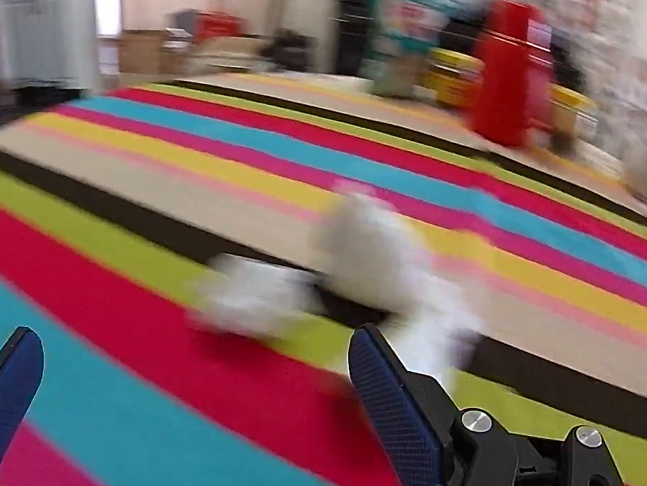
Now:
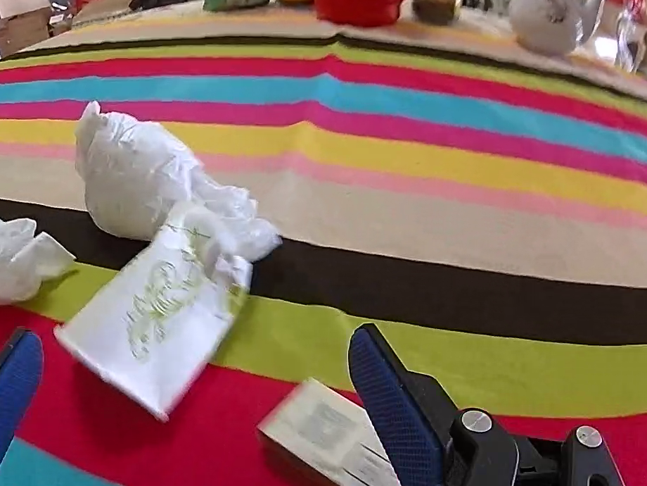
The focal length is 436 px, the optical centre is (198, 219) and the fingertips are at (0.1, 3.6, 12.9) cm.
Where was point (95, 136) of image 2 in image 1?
[354, 215]
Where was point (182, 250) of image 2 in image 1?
[423, 328]
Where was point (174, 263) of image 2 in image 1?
[419, 338]
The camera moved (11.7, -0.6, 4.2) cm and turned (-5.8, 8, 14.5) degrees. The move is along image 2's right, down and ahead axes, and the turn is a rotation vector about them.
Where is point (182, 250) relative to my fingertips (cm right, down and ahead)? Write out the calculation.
Match in image 1: (423, 328)
Lens distortion: too large to triangulate
Estimated depth ≈ 18.4 cm
Right of the camera = (x − centre x) × depth ÷ focal length = (182 − 198) × 18.4 ÷ 436 = -0.7 cm
Down from the camera = (y − centre y) × depth ÷ focal length = (250 − 219) × 18.4 ÷ 436 = 1.3 cm
From the fingertips = (right, down, depth) − fingertips = (-0.7, 1.3, 18.4) − (0.1, 3.6, 12.9) = (-0.8, -2.3, 5.5) cm
Between the fingers? no
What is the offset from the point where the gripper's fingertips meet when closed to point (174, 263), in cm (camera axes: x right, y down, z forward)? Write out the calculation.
Match in image 1: (419, 338)
Lens distortion: too large to triangulate
Estimated depth ≈ 18.0 cm
Right of the camera = (x − centre x) × depth ÷ focal length = (174 − 198) × 18.0 ÷ 436 = -1.0 cm
Down from the camera = (y − centre y) × depth ÷ focal length = (263 − 219) × 18.0 ÷ 436 = 1.8 cm
From the fingertips = (right, down, depth) − fingertips = (-1.0, 1.8, 18.0) − (0.1, 3.6, 12.9) = (-1.1, -1.8, 5.1) cm
Between the fingers? no
